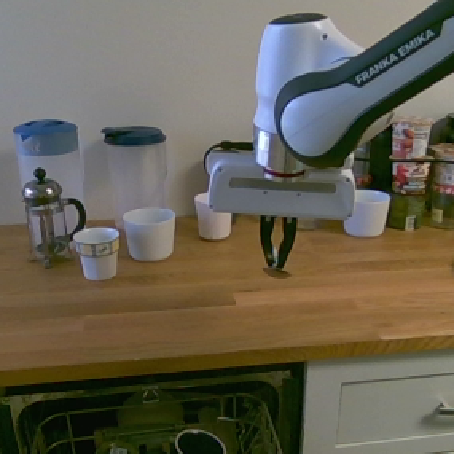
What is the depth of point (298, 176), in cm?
82.8
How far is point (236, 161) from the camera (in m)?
0.83
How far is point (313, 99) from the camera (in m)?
0.64
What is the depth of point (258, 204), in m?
0.86
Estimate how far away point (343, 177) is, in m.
0.82
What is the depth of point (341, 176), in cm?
82.2
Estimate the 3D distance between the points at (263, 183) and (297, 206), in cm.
5.5
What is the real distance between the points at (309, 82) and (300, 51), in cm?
9.7
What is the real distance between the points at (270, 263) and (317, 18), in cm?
33.8
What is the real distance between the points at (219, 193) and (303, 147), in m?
0.21
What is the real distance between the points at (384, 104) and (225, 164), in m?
0.27
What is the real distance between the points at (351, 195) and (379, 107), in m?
0.23
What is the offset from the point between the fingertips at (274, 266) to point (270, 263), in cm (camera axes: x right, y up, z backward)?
-0.8, 0.4, 1.6
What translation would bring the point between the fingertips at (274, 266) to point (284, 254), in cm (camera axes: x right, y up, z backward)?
1.2, 1.7, 2.6
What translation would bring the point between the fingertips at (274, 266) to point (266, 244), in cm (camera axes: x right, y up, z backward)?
-1.4, 3.0, 3.3
